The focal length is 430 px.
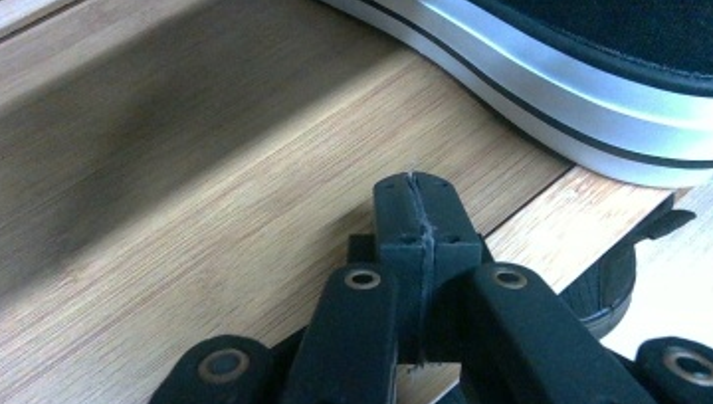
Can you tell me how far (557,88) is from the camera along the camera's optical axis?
0.349ft

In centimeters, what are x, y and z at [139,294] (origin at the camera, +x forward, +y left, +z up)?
(11.4, 5.7, -2.4)

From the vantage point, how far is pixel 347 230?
0.377 feet

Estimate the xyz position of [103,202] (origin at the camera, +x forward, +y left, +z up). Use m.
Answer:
(0.130, 0.076, 0.000)

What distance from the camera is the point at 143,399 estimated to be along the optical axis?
0.10 metres

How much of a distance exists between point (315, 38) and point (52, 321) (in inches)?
4.62

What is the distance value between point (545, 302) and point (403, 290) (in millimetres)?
24

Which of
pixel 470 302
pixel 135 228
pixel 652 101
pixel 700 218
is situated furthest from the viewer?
pixel 700 218

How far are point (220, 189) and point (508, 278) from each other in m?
0.09

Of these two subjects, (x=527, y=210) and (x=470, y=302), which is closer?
(x=470, y=302)

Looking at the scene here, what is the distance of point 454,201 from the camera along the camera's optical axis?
8.8 centimetres

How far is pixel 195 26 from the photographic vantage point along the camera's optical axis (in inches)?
6.43

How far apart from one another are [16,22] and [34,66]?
0.080 feet

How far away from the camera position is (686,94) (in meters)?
0.09

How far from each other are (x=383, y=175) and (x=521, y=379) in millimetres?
75

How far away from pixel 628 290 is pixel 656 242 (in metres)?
0.09

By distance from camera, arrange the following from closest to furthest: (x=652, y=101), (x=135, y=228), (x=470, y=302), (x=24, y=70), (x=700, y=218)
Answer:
(x=470, y=302), (x=652, y=101), (x=135, y=228), (x=24, y=70), (x=700, y=218)

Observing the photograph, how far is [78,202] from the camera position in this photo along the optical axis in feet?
0.43

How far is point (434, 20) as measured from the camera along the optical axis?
125mm

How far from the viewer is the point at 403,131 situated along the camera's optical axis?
0.419ft

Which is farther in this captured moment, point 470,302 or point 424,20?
point 424,20

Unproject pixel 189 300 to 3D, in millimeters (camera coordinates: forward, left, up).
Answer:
(111, 43, -25)
